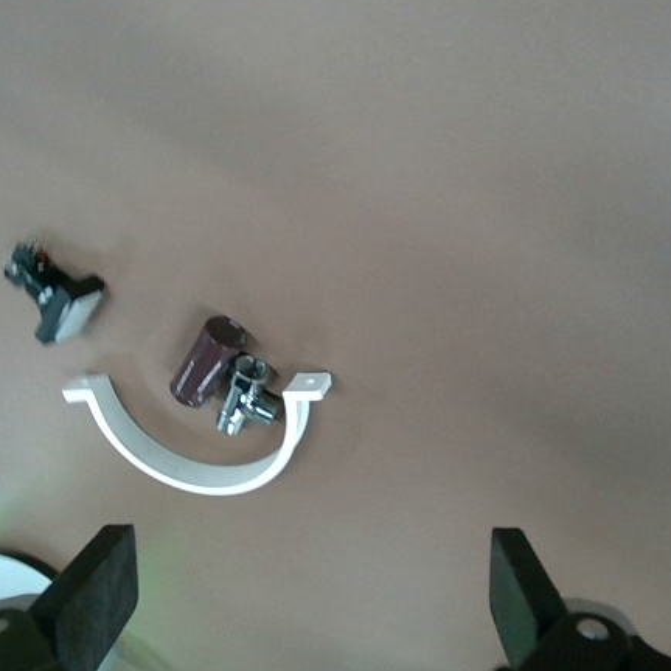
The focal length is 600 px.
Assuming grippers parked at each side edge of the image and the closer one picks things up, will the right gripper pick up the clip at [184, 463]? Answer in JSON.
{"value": "no"}
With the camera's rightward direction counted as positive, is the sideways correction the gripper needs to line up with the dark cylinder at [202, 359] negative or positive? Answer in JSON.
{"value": "negative"}
